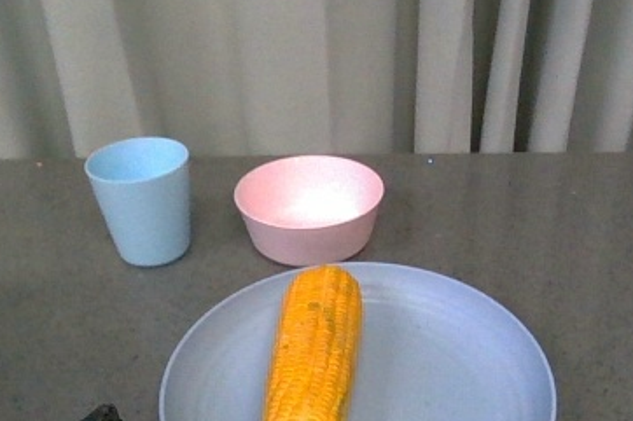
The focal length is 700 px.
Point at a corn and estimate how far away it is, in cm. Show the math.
Position in the image: (312, 371)
Opposite edges: (269, 367), (351, 382)
Size in pixels = √((351 − 269)² + (382 − 367)²) = 83 px
Physical size ≈ 4.7 cm
Distance from the camera = focal length × physical size / size in pixels = 700 × 4.7 / 83 = 39.6 cm
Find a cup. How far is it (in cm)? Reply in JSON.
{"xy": [140, 200], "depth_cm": 50.8}
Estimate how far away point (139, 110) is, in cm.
68.8
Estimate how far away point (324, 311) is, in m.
0.420
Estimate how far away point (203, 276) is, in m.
0.539
